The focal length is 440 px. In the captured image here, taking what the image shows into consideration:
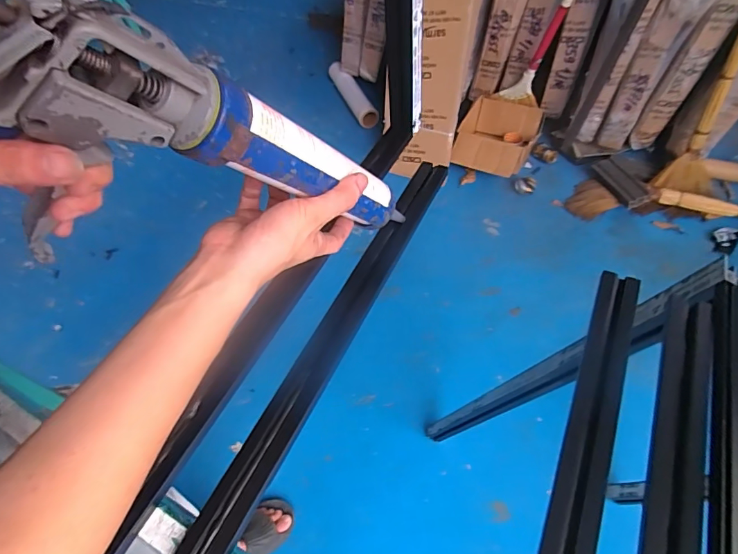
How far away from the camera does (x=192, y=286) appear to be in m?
0.31

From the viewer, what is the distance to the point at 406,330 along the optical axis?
1410mm

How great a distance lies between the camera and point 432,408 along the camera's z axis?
1247 mm

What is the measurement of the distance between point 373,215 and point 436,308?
41.80 inches

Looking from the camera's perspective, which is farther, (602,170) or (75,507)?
(602,170)

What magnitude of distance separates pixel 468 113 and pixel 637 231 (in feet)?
2.82

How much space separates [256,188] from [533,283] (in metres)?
1.29

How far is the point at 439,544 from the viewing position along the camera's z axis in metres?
1.06

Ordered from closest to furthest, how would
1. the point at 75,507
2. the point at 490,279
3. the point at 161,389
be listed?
the point at 75,507
the point at 161,389
the point at 490,279

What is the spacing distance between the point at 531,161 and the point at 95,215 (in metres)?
1.80

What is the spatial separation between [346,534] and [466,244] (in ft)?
3.39

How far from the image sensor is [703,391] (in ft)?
1.35

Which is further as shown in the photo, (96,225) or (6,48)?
(96,225)

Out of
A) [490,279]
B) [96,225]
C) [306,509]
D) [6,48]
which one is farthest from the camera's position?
[96,225]

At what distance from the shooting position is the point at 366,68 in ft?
7.03

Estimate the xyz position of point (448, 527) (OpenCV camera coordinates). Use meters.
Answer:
(0.197, 0.616, 1.076)

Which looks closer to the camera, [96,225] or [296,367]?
[296,367]

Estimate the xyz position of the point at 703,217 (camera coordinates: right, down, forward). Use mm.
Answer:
(1178, -209, 1517)

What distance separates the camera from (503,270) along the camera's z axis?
5.081ft

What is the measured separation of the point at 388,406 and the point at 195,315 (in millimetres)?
1039

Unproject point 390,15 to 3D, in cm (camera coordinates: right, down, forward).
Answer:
(9.3, -110.4, 187.0)

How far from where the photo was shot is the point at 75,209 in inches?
10.63

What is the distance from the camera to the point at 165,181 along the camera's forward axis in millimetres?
1953
